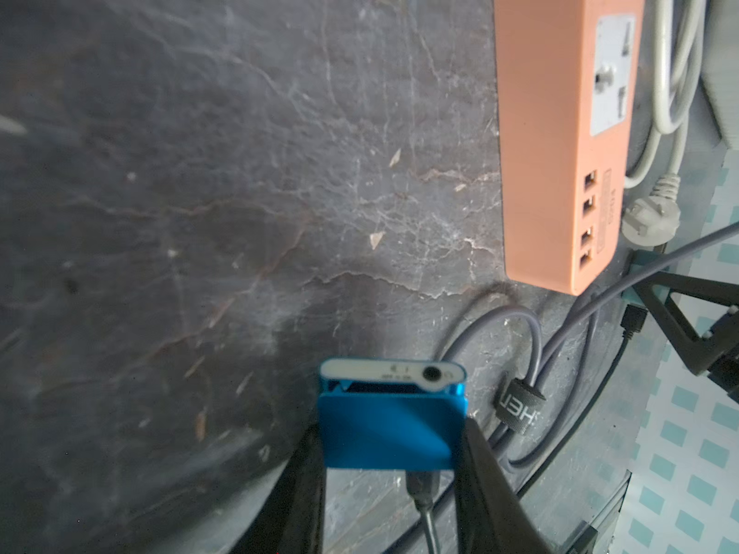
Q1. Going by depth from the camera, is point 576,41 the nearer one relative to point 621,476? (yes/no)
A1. Yes

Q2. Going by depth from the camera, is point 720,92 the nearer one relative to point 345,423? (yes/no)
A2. No

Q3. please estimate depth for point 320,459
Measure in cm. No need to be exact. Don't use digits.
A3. Eight centimetres

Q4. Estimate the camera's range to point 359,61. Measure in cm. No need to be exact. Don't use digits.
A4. Eight centimetres

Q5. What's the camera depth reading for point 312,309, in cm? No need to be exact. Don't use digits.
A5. Nine centimetres

